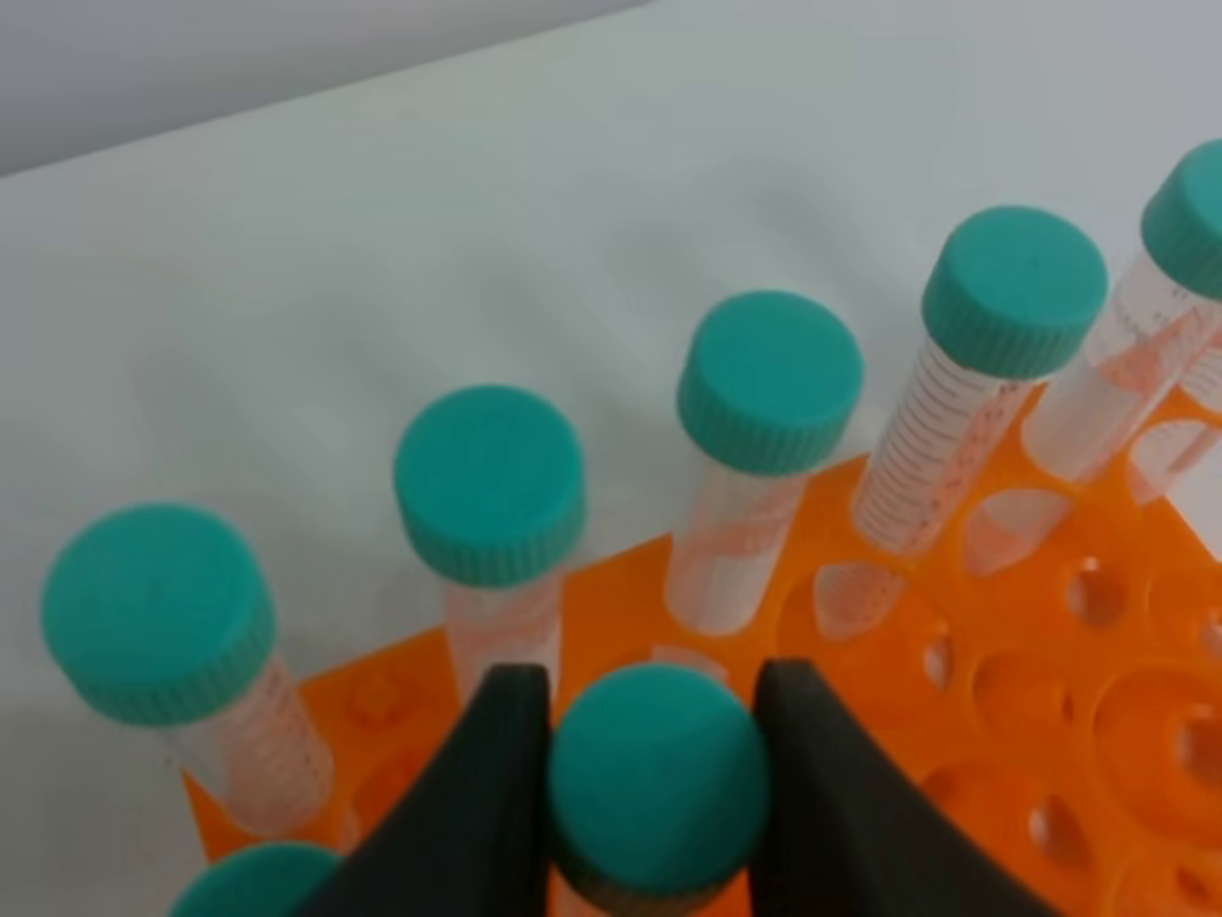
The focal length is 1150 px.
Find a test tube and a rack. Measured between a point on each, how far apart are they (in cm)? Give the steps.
Test tube: pixel (659, 784), depth ≈ 10.2 cm
Rack: pixel (993, 669), depth ≈ 18.9 cm
Difference across the image ≈ 5.7 cm
Depth difference = 18.9 - 10.2 = 8.7 cm
Straight-line distance = √(difference across the image² + depth difference²) = √(5.7² + 8.7²) = 10.4 cm
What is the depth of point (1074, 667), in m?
0.186
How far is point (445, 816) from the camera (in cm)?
9.0
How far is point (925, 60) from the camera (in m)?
0.336
